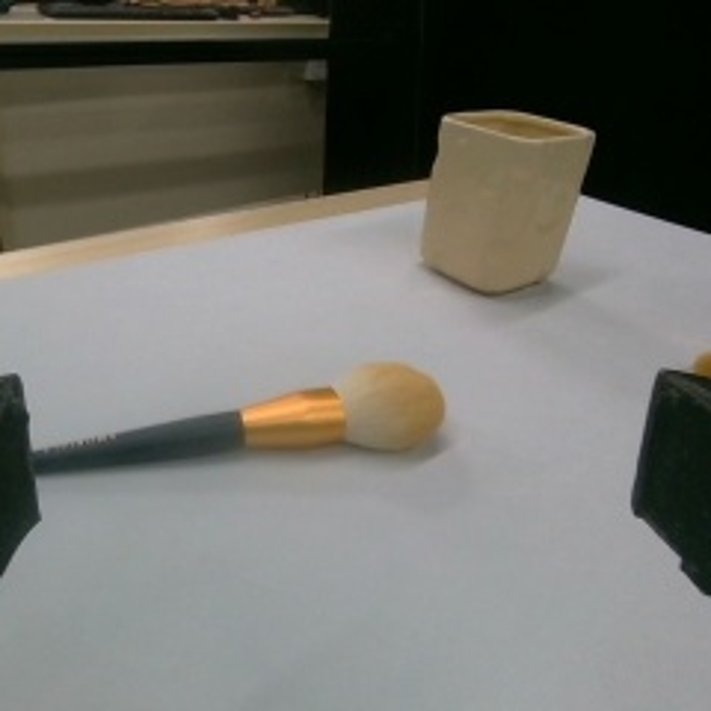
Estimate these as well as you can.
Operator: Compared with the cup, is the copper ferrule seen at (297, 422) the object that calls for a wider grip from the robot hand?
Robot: No
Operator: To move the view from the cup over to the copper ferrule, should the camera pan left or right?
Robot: Left
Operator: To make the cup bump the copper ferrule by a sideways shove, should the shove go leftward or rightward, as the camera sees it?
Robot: Leftward
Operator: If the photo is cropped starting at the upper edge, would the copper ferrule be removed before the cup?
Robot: No
